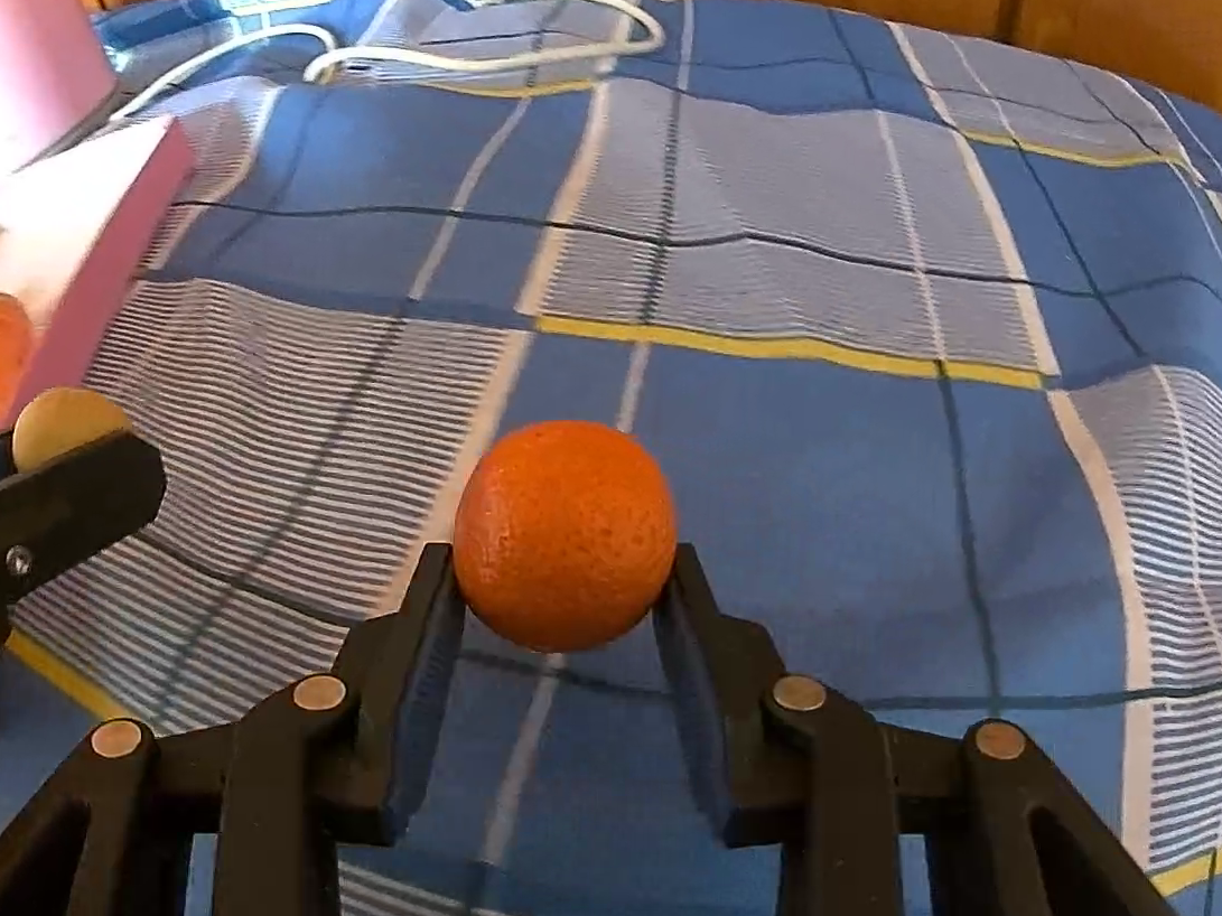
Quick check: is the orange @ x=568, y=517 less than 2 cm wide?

no

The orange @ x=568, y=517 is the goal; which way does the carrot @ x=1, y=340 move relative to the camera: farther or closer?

closer

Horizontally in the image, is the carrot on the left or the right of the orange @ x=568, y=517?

left

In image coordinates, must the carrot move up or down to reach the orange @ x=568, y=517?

down

